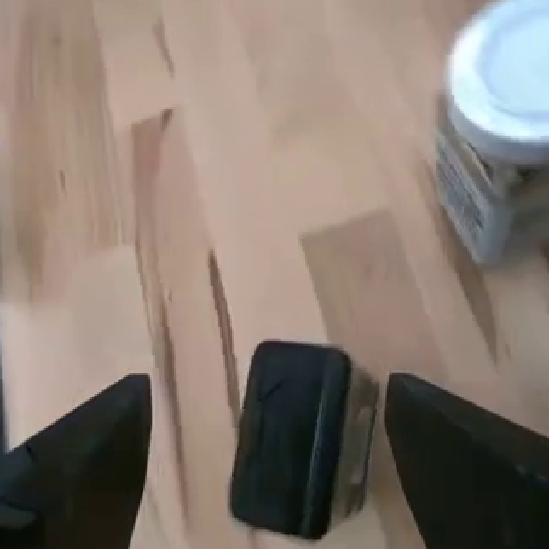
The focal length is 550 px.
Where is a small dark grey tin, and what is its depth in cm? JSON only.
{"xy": [297, 439], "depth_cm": 16.6}
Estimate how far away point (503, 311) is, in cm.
22.8
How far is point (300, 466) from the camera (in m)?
0.16
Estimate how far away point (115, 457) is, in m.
0.08
